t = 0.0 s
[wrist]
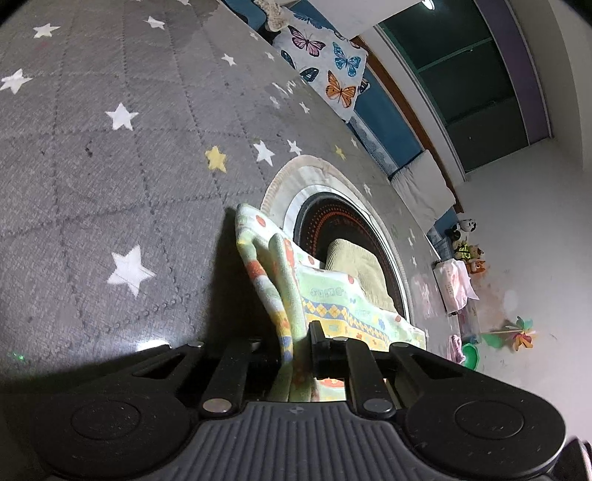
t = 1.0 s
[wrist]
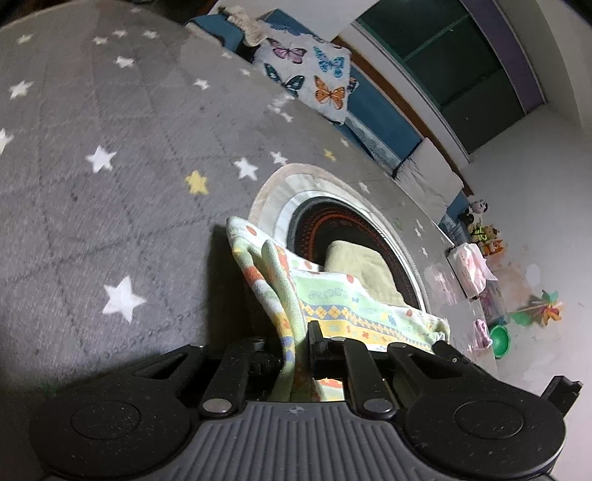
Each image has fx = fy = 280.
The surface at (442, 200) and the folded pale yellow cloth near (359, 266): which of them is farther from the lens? surface at (442, 200)
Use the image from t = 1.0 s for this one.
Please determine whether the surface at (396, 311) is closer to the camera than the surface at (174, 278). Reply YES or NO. NO
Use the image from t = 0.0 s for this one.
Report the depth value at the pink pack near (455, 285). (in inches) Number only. 23.6
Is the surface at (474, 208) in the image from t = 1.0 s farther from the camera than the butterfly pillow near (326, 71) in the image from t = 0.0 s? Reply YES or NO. YES
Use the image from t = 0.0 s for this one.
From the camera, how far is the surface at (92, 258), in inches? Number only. 4.0
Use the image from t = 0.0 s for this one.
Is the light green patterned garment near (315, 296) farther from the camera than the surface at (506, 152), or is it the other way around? surface at (506, 152)
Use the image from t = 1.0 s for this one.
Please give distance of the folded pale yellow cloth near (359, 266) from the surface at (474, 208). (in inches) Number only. 102.2
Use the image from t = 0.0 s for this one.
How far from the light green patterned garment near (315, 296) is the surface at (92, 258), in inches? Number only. 5.5
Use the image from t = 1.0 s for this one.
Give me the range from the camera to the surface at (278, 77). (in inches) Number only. 44.0
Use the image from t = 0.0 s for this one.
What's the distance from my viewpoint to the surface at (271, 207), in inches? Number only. 8.5
